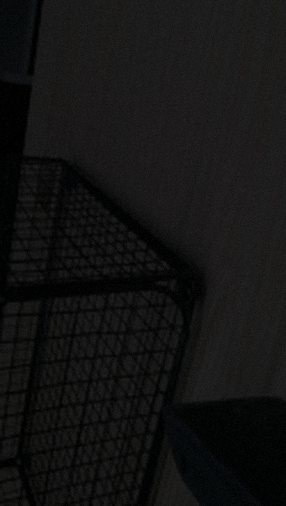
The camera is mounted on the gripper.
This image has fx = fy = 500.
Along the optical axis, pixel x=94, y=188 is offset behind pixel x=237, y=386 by 0.11 m.
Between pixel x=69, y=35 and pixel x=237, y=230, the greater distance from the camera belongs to pixel x=69, y=35.
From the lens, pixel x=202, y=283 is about 0.26 m away.
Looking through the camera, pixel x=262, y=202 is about 0.22 m away.
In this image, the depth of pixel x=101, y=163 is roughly 0.36 m.
